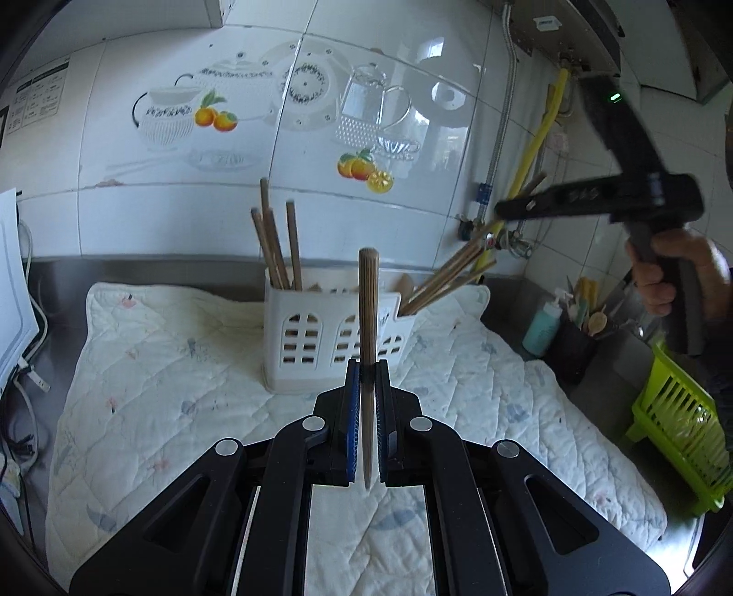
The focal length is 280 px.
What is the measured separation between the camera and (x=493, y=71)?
1.280 ft

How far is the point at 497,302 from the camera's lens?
0.661 metres

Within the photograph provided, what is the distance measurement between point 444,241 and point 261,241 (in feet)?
1.327

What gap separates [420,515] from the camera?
212mm

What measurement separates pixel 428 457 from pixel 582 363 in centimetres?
61.2

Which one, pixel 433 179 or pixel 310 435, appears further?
pixel 433 179

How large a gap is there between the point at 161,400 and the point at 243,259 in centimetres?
23.5

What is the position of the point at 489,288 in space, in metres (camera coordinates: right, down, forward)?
(0.283, -0.020, 0.622)

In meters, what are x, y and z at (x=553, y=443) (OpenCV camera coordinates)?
(0.273, 0.217, 0.311)

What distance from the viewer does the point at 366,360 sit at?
0.123 meters

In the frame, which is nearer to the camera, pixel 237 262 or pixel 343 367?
pixel 343 367

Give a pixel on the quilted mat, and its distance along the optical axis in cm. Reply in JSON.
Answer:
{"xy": [183, 367], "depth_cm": 30.8}

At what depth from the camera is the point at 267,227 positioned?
211 mm

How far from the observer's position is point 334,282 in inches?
14.01

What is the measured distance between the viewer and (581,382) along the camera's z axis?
493 mm

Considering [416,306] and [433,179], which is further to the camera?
[433,179]

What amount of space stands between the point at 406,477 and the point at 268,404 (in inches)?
11.13

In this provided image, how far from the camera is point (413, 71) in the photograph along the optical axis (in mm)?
352
